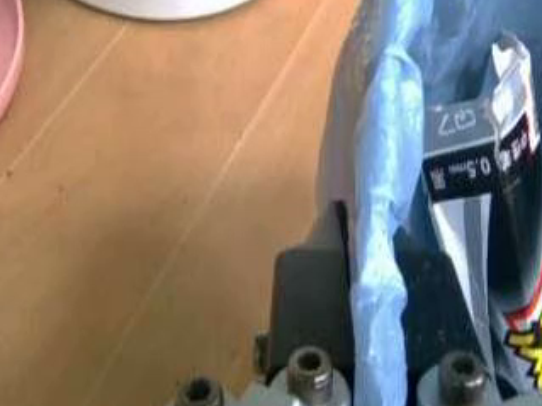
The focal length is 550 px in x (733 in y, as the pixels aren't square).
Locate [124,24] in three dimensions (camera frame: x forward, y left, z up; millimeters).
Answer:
(521, 134, 123)

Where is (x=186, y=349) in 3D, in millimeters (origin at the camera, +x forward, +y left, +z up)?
(409, 62, -81)

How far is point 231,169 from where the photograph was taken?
475mm

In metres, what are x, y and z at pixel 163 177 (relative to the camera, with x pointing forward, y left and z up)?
(0.463, 0.088, 0.016)

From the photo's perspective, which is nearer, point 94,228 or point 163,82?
point 94,228

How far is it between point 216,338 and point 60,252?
12.8cm

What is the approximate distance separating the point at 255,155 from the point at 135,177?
0.102 metres

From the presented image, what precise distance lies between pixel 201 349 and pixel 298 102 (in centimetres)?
19.9

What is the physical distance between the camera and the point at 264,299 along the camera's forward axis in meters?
0.433

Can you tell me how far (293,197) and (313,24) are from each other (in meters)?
0.157

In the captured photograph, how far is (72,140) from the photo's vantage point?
46.5 cm

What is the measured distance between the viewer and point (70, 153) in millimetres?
460

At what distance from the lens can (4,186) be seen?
0.441 meters

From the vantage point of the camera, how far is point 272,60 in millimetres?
529

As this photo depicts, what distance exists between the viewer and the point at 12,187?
0.441 meters

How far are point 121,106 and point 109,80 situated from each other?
0.023 meters

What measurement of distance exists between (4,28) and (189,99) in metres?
0.157

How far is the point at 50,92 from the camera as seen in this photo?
1.574ft

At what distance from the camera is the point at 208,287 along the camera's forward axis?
430 millimetres

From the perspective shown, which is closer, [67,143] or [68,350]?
[68,350]

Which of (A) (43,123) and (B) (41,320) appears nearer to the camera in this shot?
(B) (41,320)
